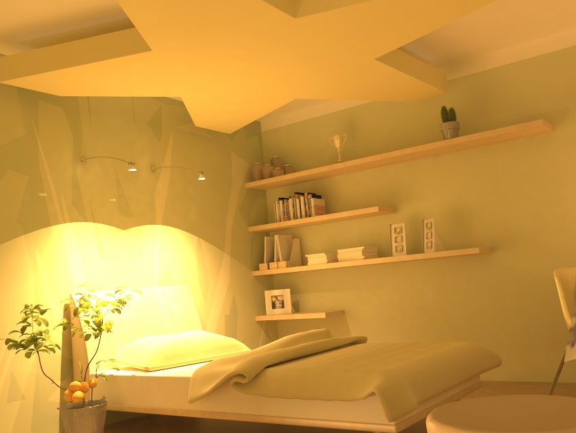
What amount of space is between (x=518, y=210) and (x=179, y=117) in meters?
2.74

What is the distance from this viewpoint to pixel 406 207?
4.94 meters

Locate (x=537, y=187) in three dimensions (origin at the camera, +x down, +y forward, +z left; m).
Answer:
(-0.20, 4.34, -1.78)

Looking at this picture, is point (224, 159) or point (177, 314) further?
point (224, 159)

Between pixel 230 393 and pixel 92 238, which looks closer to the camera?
pixel 230 393

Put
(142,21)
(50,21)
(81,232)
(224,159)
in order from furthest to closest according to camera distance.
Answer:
(224,159), (81,232), (50,21), (142,21)

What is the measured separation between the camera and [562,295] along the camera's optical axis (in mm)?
3563

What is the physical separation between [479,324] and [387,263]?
862 mm

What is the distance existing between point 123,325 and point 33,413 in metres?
0.76

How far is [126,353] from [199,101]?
177cm

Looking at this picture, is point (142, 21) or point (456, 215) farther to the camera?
point (456, 215)

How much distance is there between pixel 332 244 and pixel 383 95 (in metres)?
1.43

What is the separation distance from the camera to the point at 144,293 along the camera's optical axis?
14.4 feet

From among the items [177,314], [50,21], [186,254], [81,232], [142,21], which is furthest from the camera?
[186,254]

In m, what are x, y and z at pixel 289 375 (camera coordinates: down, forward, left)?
(0.74, 2.85, -0.01)

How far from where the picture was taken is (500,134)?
167 inches

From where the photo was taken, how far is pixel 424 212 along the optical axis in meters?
4.85

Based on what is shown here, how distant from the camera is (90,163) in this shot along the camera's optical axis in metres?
4.28

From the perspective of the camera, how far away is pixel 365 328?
512 cm

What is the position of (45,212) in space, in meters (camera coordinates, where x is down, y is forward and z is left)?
(-0.02, 3.95, 1.55)

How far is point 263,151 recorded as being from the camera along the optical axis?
19.2 feet

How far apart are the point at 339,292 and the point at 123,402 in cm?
225

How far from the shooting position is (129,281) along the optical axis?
440cm
